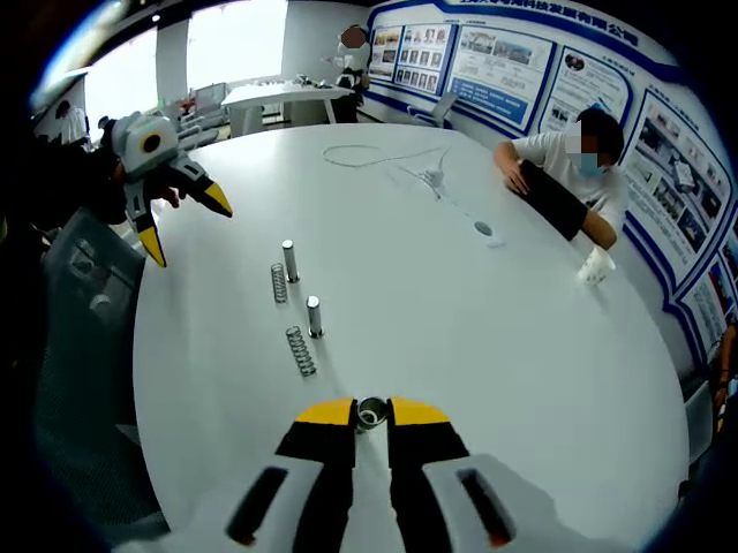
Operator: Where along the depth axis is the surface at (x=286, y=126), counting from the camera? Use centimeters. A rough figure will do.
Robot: 287 centimeters
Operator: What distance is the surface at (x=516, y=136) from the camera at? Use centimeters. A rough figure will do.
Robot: 162 centimeters
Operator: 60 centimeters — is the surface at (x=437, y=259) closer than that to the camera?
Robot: yes
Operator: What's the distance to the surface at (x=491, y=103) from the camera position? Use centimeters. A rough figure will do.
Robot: 165 centimeters
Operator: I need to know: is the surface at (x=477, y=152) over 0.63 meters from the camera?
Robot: yes
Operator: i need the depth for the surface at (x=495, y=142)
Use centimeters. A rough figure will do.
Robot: 185 centimeters
